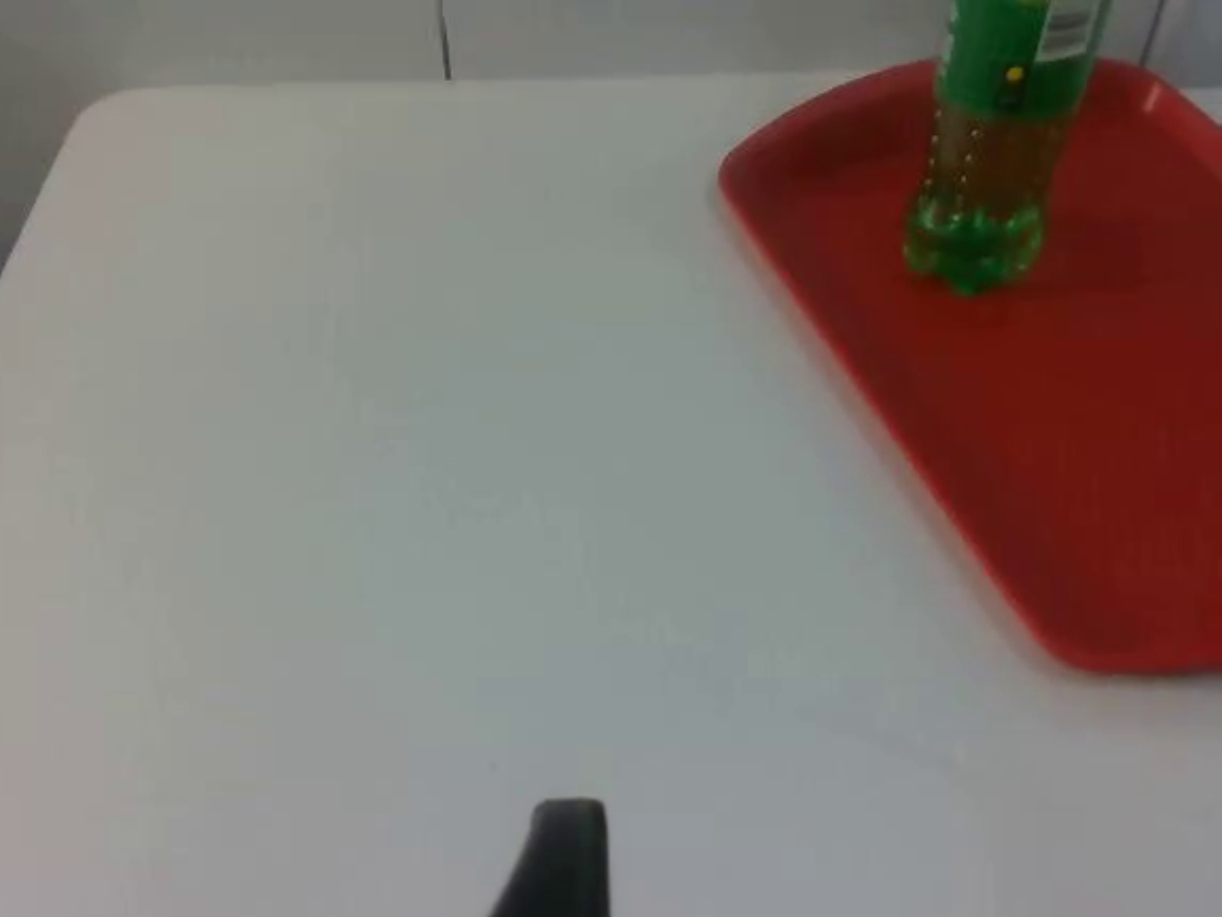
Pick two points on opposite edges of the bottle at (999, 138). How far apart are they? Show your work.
True size ≈ 5.4 cm
Edge pixels: (934, 124), (1060, 152)
Size in pixels = √((1060 − 934)² + (152 − 124)²) = 129 px
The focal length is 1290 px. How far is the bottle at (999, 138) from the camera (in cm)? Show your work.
Depth = focal length × true size / size in pixels = 1290 × 5.4 / 129 = 54.0 cm
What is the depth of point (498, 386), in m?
0.584
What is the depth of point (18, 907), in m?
0.430
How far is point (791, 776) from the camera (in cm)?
44.7
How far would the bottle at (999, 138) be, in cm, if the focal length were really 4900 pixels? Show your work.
Depth = focal length × true size / size in pixels = 4900 × 5.4 / 129 = 205.1 cm
